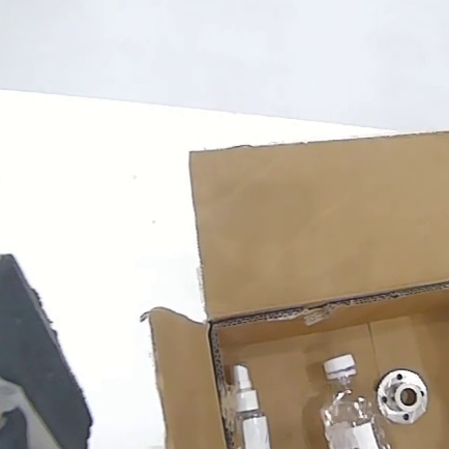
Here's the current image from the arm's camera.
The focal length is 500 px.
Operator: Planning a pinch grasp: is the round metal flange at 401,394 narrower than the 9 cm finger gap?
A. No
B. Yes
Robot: B
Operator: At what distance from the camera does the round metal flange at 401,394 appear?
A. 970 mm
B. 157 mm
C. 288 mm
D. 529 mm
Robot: D
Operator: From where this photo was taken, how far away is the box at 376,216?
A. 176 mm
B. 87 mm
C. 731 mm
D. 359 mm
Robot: D
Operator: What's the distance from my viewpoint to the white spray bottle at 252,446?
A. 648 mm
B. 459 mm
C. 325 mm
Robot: B
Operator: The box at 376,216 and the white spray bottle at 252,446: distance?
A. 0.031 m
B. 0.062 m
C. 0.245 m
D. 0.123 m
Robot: C
